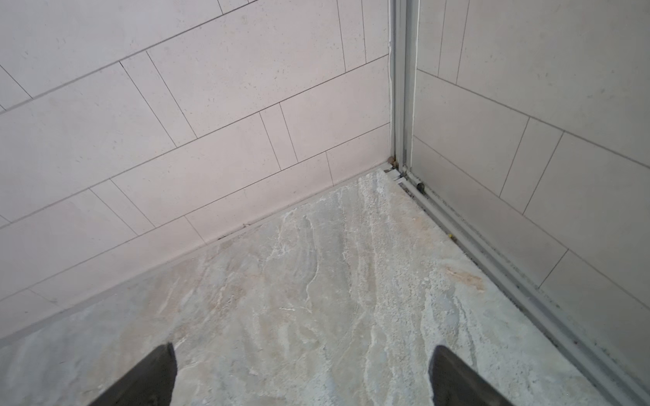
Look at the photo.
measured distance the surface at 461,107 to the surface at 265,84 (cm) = 27.5
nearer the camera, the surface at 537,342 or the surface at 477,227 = surface at 537,342
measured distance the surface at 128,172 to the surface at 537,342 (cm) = 59.9
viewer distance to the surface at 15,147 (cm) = 31.3
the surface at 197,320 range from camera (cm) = 40.4
